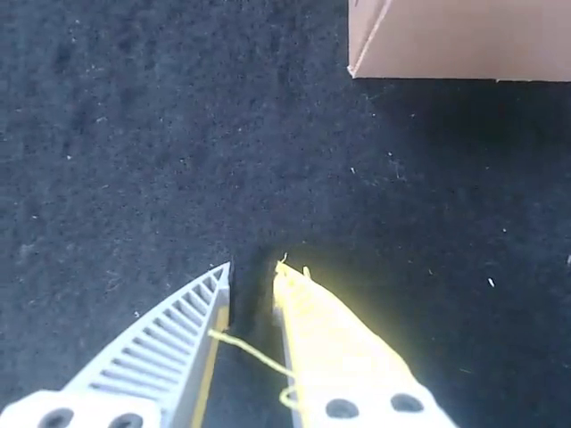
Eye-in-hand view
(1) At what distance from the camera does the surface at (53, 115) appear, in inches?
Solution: 5 in
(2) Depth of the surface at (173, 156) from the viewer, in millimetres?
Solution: 136 mm
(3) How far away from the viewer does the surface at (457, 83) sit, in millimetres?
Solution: 138 mm
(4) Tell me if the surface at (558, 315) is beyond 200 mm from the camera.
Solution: No
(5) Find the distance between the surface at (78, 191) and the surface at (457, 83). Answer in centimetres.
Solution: 13 cm
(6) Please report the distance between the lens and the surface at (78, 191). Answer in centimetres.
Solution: 14 cm
